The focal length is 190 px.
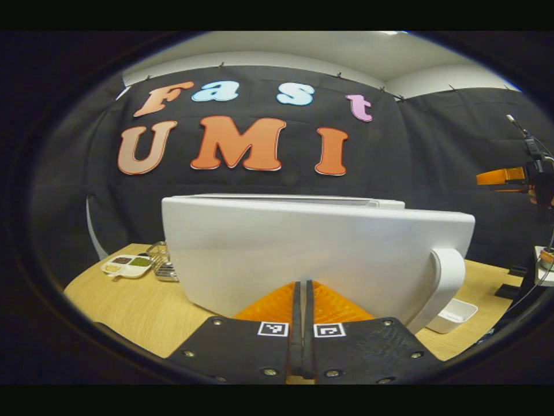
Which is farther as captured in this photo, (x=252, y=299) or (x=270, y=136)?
(x=270, y=136)

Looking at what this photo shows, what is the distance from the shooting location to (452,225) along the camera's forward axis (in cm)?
9.7

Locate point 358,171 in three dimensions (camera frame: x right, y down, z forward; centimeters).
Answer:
(41.5, -21.6, 87.3)

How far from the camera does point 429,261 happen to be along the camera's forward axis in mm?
109

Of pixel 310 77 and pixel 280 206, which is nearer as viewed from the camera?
pixel 280 206

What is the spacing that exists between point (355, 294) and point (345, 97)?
1.08m

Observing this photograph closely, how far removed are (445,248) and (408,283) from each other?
4.8 cm

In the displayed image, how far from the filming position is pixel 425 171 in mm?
796

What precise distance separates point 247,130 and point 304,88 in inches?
16.14

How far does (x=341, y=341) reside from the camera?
5.7 centimetres

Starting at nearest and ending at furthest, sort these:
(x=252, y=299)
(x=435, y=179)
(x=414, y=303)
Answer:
(x=414, y=303) < (x=252, y=299) < (x=435, y=179)

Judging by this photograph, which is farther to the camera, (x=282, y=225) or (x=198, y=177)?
(x=198, y=177)

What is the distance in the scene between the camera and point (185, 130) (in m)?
0.68

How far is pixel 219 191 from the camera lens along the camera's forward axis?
758 millimetres

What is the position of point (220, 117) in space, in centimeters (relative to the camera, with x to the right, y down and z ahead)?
(-26.2, -44.6, 69.7)

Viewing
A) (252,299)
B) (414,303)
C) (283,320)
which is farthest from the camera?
(252,299)

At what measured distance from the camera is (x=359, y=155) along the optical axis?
860 millimetres

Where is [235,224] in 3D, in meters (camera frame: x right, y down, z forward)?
(-0.040, 0.017, 0.170)

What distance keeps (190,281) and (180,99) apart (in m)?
0.91

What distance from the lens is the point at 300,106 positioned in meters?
0.77

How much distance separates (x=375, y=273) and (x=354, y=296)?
3.5cm

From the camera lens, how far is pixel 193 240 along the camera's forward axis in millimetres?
207

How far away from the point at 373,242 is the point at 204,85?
101.9cm
